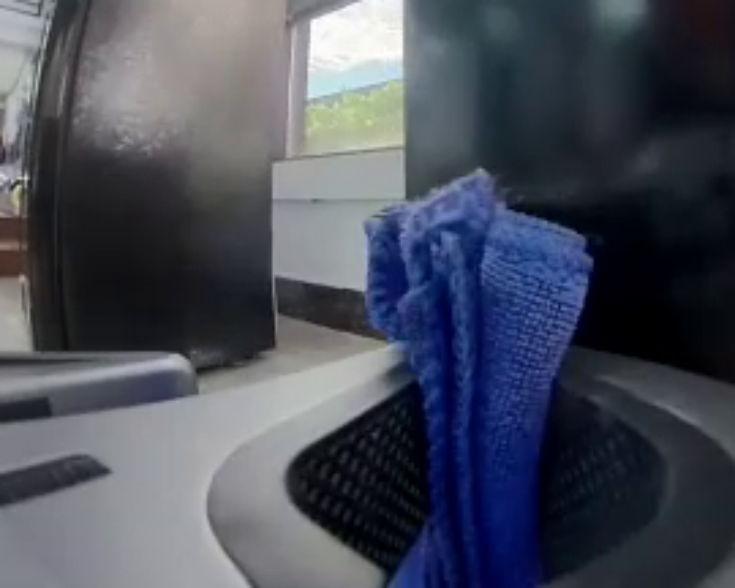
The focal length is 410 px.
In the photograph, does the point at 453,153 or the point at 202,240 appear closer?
the point at 453,153

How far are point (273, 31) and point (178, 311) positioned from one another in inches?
21.25

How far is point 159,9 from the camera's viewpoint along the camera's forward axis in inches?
22.16

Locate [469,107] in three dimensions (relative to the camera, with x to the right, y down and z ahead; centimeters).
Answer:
(3.3, -6.2, 12.6)

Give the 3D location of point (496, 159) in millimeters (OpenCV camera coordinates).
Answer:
(41, -42, 124)

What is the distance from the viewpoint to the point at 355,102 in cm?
131.9

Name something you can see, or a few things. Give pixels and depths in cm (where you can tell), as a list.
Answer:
- folded blue cloth (483, 289)
- dark cabinet (159, 93): 61.1 cm

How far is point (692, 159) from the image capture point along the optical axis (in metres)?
0.082

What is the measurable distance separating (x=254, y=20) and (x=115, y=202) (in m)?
0.409

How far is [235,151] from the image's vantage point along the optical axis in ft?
2.385

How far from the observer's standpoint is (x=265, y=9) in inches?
26.82

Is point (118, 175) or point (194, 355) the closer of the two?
point (118, 175)

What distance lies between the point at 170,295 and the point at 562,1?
2.396ft

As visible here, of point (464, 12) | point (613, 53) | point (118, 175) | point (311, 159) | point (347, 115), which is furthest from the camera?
point (347, 115)

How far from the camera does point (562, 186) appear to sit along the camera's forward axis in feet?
0.363

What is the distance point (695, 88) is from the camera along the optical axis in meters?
0.075

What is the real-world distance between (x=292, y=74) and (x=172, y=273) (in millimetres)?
1147

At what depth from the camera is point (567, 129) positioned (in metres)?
0.104
